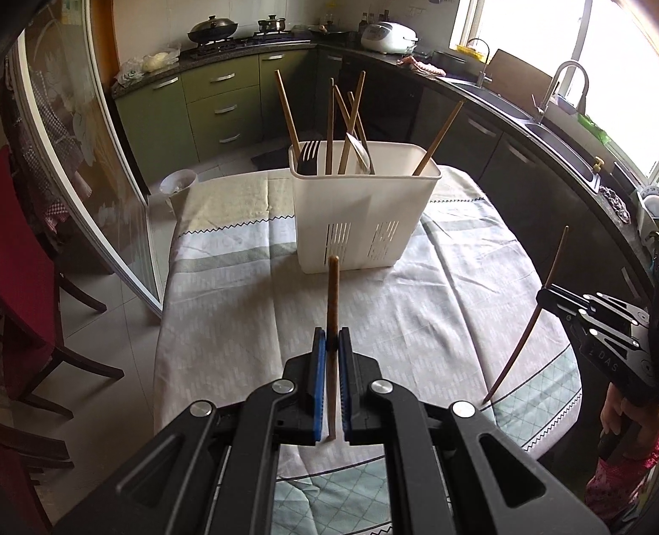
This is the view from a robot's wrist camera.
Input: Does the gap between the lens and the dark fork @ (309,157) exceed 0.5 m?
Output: No
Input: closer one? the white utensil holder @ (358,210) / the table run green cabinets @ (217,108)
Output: The white utensil holder
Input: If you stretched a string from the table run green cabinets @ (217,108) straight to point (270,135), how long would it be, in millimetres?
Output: 464 mm
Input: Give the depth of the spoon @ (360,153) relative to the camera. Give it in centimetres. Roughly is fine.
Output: 24 cm
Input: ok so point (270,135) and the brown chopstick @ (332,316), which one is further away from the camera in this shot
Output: Point (270,135)
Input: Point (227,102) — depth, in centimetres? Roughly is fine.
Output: 127 cm
